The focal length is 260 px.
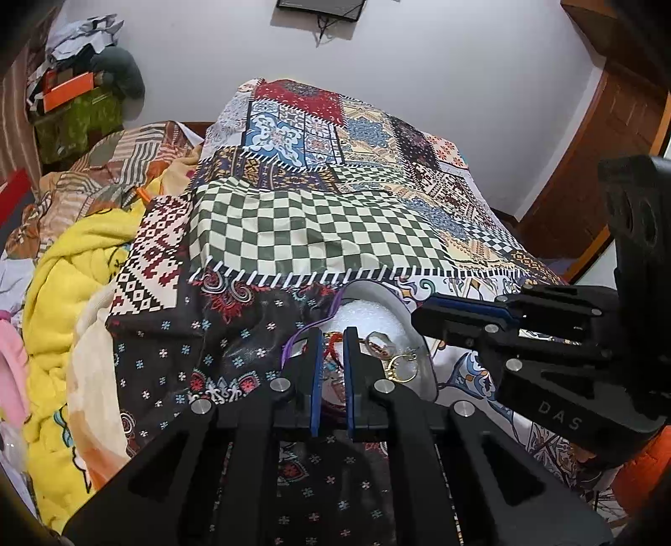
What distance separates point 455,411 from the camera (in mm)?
63

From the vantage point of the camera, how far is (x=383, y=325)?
0.18 m

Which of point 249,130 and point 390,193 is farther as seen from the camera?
point 249,130

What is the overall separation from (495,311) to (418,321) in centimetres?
4.4

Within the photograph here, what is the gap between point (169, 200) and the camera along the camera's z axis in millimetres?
243

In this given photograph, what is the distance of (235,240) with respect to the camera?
0.658ft

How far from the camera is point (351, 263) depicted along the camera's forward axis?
0.725 feet

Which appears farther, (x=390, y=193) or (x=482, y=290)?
(x=390, y=193)

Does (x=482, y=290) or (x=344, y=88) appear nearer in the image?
(x=482, y=290)

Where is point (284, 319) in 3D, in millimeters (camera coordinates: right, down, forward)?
(-39, 36, 184)

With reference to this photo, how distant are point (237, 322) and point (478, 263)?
26.4cm

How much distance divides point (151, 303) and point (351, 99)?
75.8 centimetres

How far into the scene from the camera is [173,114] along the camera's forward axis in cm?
105.9

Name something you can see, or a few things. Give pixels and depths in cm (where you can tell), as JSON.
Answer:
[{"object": "gold hoop earring", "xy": [403, 366]}, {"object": "wooden door", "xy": [608, 147]}, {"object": "silver ring", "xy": [380, 342]}, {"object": "tin", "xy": [378, 290], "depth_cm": 18.4}]

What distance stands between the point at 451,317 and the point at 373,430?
7.7 centimetres

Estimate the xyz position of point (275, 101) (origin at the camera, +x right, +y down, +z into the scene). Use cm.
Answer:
(-14.0, -38.6, 48.4)

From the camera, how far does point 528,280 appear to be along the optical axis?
282mm

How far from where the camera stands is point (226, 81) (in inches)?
39.36
